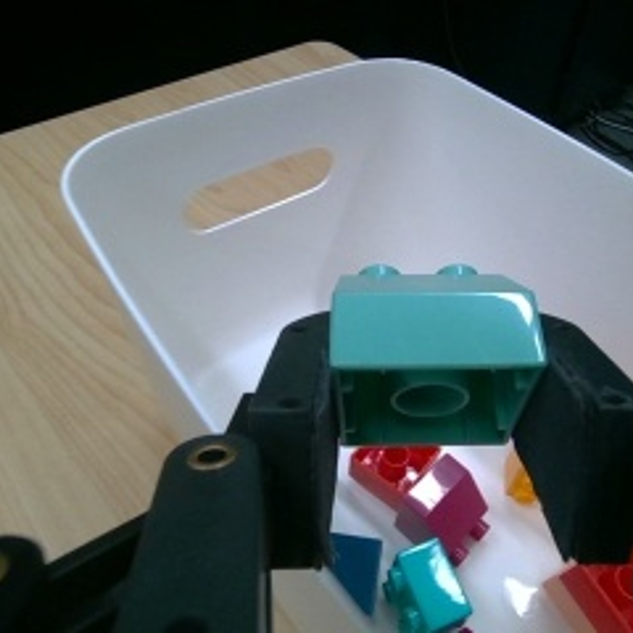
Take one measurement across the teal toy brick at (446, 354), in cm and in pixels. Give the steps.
Real size ≈ 3.2 cm
Edges: (331, 354), (544, 354)
Size in the image = 544 − 331 = 213 px
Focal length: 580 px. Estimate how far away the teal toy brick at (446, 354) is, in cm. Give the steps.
Depth = focal length × real size ÷ size in the image = 580 × 3.2 ÷ 213 = 8.7 cm
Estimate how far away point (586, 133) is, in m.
1.827
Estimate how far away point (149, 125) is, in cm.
22.3
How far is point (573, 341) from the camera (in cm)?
8.9
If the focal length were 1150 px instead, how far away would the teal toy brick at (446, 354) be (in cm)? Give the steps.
Depth = focal length × real size ÷ size in the image = 1150 × 3.2 ÷ 213 = 17.3 cm
